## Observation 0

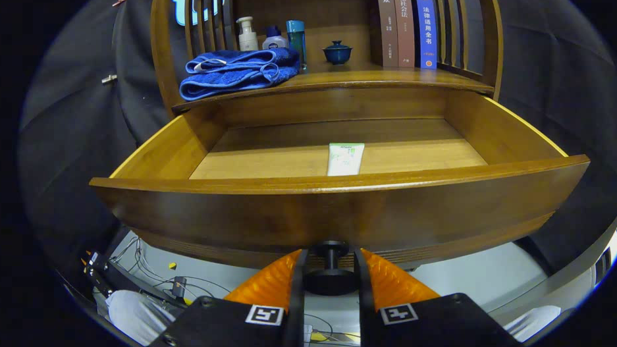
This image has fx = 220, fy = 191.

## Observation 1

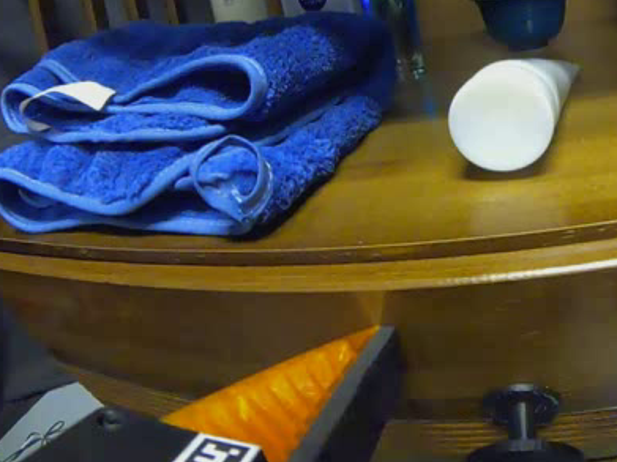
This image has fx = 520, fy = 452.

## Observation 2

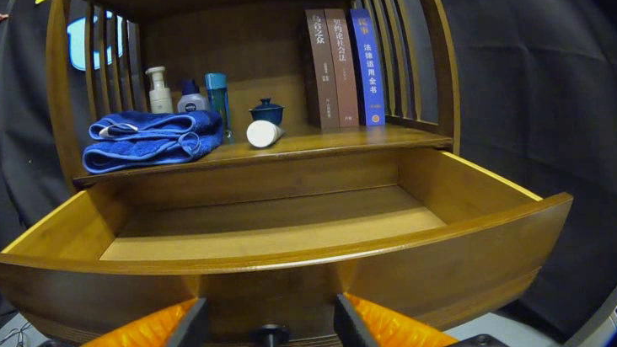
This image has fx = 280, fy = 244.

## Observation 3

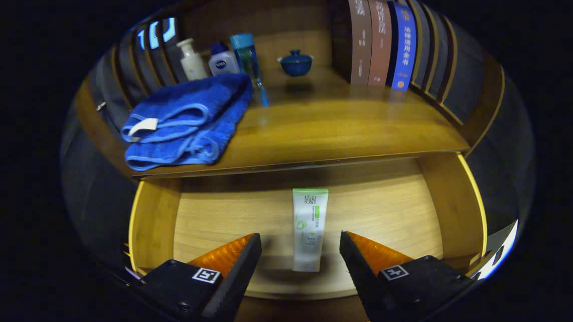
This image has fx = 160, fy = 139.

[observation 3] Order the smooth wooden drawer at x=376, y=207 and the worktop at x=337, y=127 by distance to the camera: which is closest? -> The worktop is closer to the camera.
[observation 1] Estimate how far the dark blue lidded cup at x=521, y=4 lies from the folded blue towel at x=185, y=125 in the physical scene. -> That's roughly 24.0 centimeters.
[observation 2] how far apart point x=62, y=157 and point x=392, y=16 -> It's about 60.9 centimeters.
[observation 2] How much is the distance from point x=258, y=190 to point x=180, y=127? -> About 17.3 centimeters, straight-line.
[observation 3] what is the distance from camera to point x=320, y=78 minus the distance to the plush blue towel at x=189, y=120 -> Just about 12.9 centimeters.
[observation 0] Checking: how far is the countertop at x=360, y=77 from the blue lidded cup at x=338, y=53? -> 20.5 centimeters or so.
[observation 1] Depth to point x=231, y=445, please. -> 8.9 centimeters or so.
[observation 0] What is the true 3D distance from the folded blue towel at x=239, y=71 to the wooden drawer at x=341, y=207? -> The distance is about 27.7 centimeters.
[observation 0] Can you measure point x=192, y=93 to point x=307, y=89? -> They're about 19.3 centimeters apart.
